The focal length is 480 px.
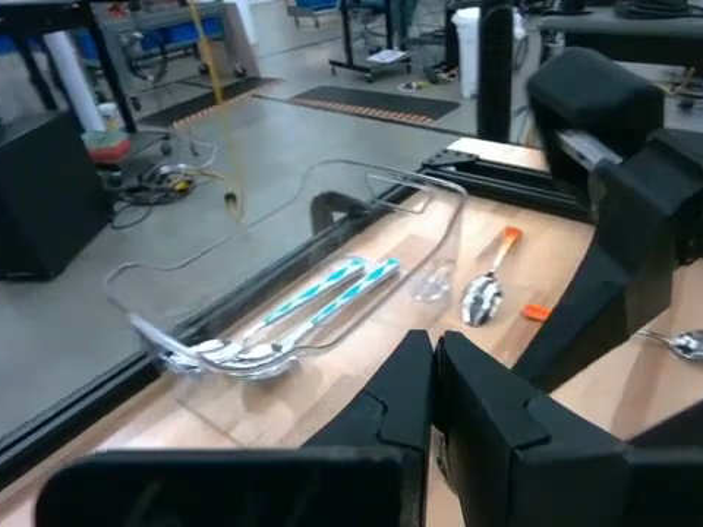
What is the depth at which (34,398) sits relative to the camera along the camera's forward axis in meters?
1.606

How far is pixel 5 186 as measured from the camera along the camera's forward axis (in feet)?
6.481

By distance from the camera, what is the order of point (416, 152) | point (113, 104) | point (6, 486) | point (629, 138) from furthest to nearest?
point (113, 104)
point (416, 152)
point (6, 486)
point (629, 138)

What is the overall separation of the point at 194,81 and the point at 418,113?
2293 millimetres

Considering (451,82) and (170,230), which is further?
(451,82)

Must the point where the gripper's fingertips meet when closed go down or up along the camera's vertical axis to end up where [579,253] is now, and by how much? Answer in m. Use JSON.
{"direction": "up", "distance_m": 0.030}

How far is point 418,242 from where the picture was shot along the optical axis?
0.522m

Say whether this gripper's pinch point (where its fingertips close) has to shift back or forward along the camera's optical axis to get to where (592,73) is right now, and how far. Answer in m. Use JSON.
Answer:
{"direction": "forward", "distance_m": 0.039}

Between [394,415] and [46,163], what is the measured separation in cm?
256.4

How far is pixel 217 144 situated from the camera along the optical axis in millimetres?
3441

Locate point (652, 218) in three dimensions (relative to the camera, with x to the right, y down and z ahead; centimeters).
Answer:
(8.2, -1.2, 12.2)

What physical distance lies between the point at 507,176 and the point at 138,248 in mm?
2129

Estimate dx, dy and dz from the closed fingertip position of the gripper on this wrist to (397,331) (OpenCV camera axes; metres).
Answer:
(0.021, 0.039, 0.305)

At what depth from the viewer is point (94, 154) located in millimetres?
2956

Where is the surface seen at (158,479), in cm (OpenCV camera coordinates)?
(-1.4, 1.6, 3.6)

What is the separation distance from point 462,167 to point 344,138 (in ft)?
9.180

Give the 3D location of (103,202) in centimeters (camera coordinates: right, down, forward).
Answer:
(-127.7, -31.5, 256.3)

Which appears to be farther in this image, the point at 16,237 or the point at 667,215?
the point at 16,237

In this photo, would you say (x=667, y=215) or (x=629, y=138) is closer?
(x=667, y=215)

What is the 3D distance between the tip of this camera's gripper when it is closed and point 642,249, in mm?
69

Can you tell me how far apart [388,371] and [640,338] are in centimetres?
37.1

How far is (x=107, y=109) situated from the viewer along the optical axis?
3429mm

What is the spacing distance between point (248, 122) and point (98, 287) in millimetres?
2085

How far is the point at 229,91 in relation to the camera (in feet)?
15.024

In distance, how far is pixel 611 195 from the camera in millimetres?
132

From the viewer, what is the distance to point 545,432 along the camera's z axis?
5.9 centimetres

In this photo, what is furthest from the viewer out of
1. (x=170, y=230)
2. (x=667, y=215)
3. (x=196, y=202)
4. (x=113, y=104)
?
(x=113, y=104)
